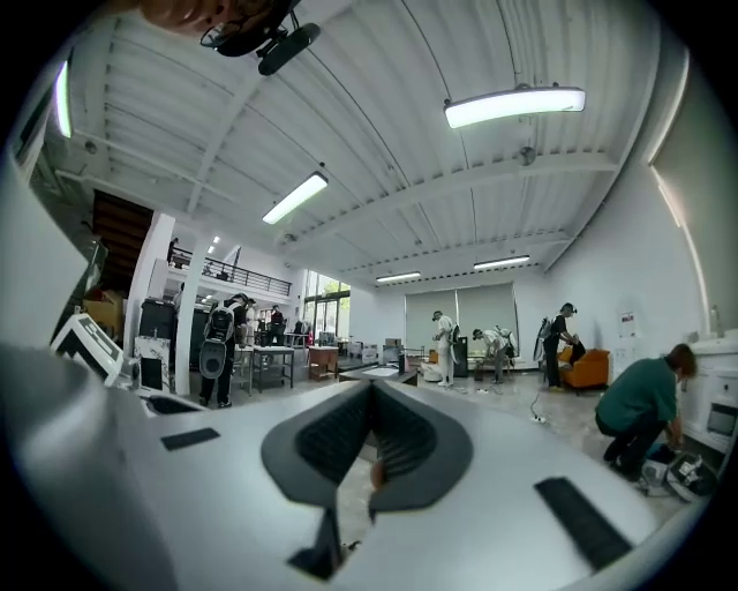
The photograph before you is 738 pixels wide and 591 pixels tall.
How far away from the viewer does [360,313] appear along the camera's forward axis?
19.789 feet

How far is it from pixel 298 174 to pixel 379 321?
183.62 inches

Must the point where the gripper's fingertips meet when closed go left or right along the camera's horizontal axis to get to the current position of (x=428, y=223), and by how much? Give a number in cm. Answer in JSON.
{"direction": "right", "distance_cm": 92.3}

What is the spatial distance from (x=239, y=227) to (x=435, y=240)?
3.774m

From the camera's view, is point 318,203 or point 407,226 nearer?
point 318,203

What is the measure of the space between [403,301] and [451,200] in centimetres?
361.2

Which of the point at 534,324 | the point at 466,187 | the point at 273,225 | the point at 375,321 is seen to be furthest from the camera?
the point at 375,321

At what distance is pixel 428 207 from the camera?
91.87 inches

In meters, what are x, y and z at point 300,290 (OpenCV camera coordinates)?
(-2.641, -0.165, 5.947)

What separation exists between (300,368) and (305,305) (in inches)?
104.42

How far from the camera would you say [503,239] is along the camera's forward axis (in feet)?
9.579

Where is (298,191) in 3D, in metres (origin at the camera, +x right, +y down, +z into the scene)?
(-0.835, -1.144, 1.654)

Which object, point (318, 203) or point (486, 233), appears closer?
point (318, 203)

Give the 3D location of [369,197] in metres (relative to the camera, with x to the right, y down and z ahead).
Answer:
(-0.060, -1.338, 2.210)

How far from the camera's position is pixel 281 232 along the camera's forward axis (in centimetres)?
298.7

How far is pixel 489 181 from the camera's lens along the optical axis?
1512 mm

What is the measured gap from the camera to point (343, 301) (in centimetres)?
560.4

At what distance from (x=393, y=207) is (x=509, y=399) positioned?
11.350 feet

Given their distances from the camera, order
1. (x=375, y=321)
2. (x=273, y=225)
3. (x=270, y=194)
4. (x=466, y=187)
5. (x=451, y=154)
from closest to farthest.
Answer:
(x=451, y=154) → (x=466, y=187) → (x=270, y=194) → (x=273, y=225) → (x=375, y=321)

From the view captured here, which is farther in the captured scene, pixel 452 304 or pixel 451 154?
pixel 452 304

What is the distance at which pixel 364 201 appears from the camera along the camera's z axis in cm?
228.0

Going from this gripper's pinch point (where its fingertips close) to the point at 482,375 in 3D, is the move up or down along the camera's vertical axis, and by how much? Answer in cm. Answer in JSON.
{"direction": "down", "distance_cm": 203.9}

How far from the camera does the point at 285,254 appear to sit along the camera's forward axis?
3459 millimetres

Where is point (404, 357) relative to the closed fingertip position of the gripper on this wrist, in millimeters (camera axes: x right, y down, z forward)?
(291, 533, 1456)

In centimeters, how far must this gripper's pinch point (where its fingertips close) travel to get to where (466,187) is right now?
228.1

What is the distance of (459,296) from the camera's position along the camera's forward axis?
479.2 cm

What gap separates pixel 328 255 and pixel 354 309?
103.61 inches
